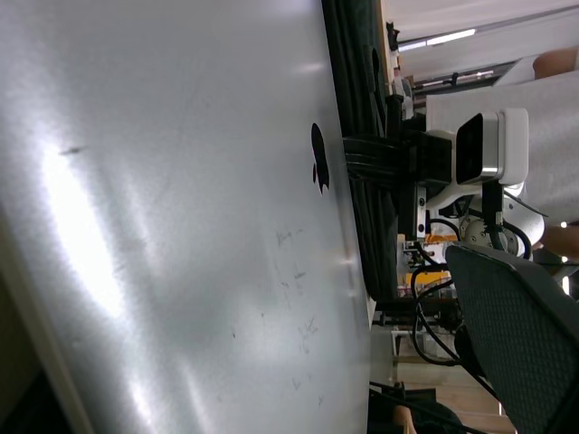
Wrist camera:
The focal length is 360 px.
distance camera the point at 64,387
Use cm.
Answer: About 5.5 centimetres
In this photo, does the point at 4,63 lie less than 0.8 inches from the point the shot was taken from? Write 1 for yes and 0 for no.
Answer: 0
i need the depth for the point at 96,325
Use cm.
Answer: About 6.0 centimetres
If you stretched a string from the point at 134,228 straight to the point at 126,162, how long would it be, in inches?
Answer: About 0.5 inches
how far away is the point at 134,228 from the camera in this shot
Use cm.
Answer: About 7.1 centimetres
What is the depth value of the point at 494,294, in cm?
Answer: About 7.7 centimetres
